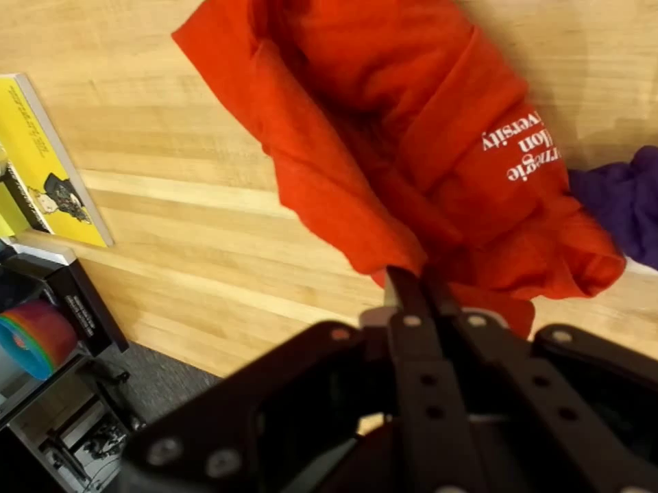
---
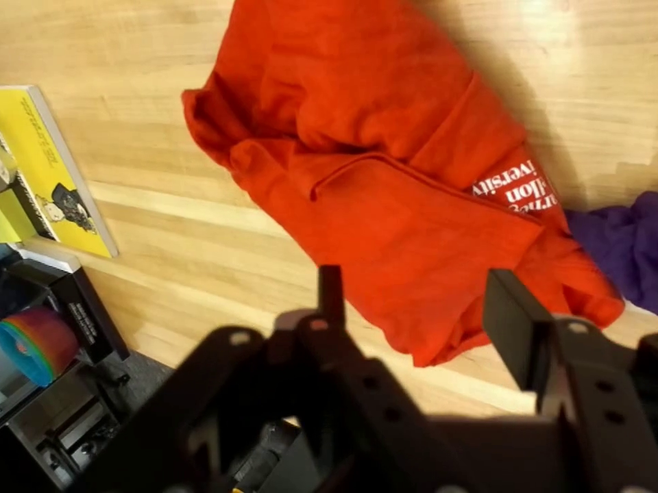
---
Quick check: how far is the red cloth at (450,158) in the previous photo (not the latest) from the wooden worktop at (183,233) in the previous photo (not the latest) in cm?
Approx. 36.7 cm
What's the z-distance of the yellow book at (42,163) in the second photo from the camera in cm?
Approx. 62.6 cm
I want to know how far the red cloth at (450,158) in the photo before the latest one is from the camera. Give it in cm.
Approx. 27.0 cm
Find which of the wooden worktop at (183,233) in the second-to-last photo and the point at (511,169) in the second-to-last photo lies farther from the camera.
The wooden worktop at (183,233) in the second-to-last photo
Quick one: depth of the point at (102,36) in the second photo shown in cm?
Approx. 43.7 cm
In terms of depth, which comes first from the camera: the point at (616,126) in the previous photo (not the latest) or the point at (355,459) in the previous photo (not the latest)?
The point at (355,459) in the previous photo (not the latest)
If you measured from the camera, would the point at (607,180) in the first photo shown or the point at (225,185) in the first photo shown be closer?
The point at (607,180) in the first photo shown
